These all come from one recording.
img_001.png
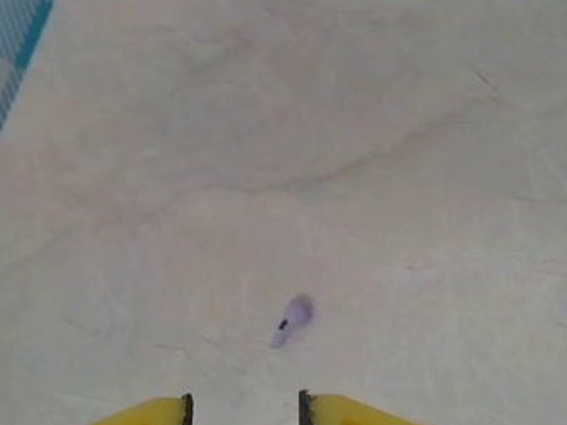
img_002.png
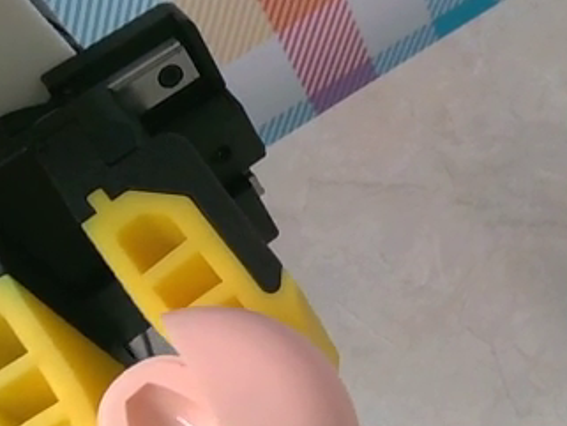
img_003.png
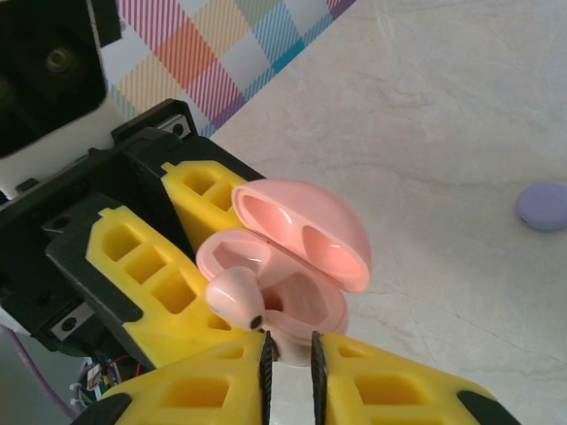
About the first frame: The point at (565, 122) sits 35.0 cm from the camera.
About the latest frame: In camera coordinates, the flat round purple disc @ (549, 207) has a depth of 36.0 cm.
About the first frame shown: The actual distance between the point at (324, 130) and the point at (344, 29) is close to 7.5 cm.
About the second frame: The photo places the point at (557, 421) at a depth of 41.6 cm.
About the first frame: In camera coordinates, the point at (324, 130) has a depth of 43.9 cm.
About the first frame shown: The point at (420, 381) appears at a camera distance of 35.4 cm.
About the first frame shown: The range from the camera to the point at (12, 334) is 57.2 cm.
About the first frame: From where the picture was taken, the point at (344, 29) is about 45.5 cm away.
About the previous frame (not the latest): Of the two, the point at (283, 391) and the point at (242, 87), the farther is the point at (242, 87).
